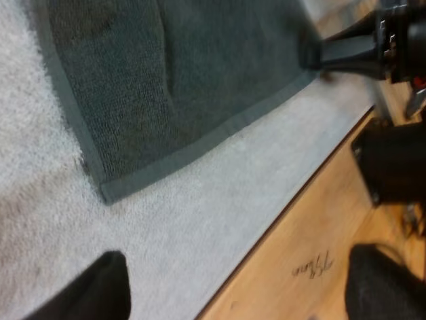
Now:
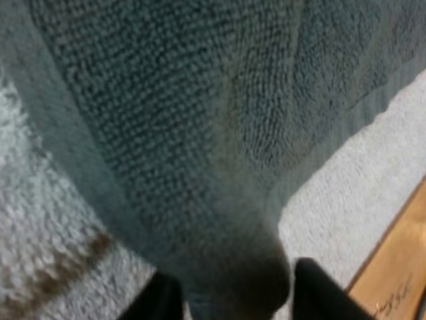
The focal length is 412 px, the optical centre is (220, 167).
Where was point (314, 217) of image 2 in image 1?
[214, 176]
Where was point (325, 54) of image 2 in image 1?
[194, 89]
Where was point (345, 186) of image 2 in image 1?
[234, 164]
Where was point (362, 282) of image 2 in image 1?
[273, 239]
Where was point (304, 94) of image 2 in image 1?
[185, 105]
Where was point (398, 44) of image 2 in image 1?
[244, 89]
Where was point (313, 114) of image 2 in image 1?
[193, 115]
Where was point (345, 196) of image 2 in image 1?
[236, 170]
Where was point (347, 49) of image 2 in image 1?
[206, 87]
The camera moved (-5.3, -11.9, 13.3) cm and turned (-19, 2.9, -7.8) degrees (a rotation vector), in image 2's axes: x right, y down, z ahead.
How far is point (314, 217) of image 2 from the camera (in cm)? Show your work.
Match in image 1: (214, 176)
Lens distortion: small
With the camera's turn undone = (214, 176) rotated by (19, -2.9, 7.8) degrees = (201, 33)
Disparity in y = 33 − 217 = -184 px
Pixels from centre = 33 − 167 = -134 px
Depth = (focal length × move down − pixels from centre × move ahead) ÷ disparity = (412 × (-11.9) − (-134) × 13.3) ÷ (-184) = (-4902.8 − (-1782.2)) ÷ (-184) = -3120.6 ÷ (-184) = 17.0 cm
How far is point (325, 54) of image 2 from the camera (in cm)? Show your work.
Match in image 1: (194, 89)
Lens distortion: small
With the camera's turn undone = (194, 89) rotated by (19, -2.9, 7.8) degrees = (191, -73)
Disparity in x = 191 − 325 = -134 px
Pixels from centre = 191 − 220 = -29 px
Depth = (focal length × move right − pixels from centre × move ahead) ÷ disparity = (412 × (-5.3) − (-29) × 13.3) ÷ (-134) = (-2183.6 − (-385.7)) ÷ (-134) = -1797.9 ÷ (-134) = 13.4 cm
